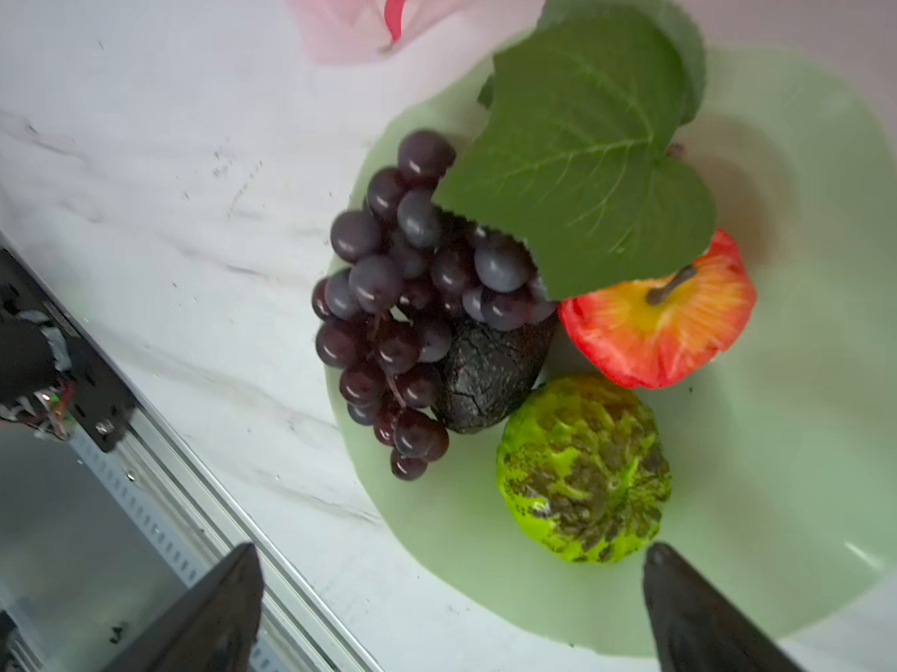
> Would a coin placed midway between the red apple and the dark brown fruit at <490, 374> be on the left of the dark brown fruit at <490, 374> in the photo?
no
> Should someone who says the mottled green fruit at <585, 470> appears left of the gripper in the wrist camera view be corrected?
yes
> Suppose the dark brown fruit at <490, 374> is centered in the frame; which way should the camera turn to center the red apple instead, right or left?
right
